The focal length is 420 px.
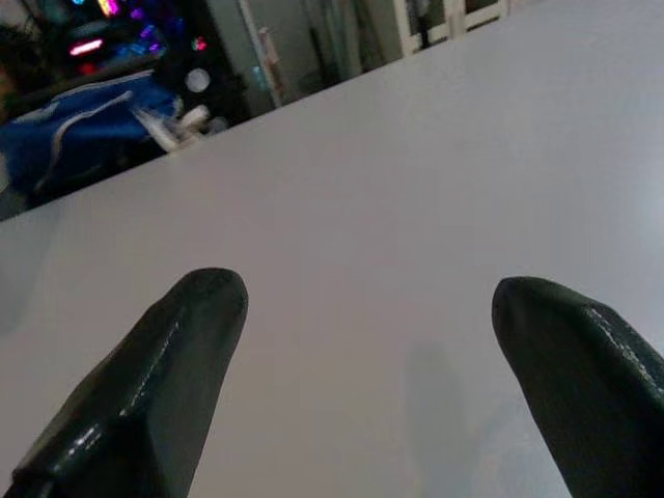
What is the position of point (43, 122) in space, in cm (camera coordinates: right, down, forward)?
(-55.3, -23.6, 79.4)

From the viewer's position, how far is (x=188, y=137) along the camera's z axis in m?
0.814

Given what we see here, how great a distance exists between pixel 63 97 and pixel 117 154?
0.457ft

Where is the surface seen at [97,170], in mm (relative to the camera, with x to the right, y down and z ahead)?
(-468, -152, 825)

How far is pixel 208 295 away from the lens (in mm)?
82

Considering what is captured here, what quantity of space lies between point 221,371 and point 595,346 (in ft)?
0.237

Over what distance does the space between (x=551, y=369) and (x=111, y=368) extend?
7.6 cm

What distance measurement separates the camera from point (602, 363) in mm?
67

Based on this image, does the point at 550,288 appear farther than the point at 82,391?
Yes

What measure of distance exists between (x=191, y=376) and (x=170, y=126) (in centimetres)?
86.0

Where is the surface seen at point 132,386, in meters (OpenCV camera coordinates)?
(-0.029, 0.020, 0.060)

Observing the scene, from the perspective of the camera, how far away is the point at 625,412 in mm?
62

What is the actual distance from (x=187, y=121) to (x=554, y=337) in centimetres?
88.4

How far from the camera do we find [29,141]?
0.794 meters

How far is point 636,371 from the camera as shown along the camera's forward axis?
2.46 inches

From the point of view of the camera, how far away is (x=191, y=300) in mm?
78

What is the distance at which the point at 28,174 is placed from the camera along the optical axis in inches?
32.29

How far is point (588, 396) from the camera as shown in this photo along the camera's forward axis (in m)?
0.069

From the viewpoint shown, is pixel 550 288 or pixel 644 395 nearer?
pixel 644 395
